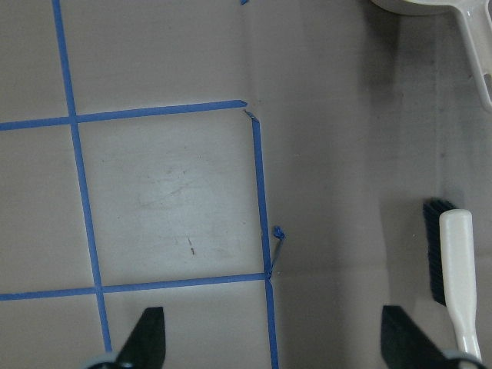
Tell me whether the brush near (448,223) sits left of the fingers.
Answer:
No
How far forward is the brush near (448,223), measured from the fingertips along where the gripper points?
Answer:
0.272 metres
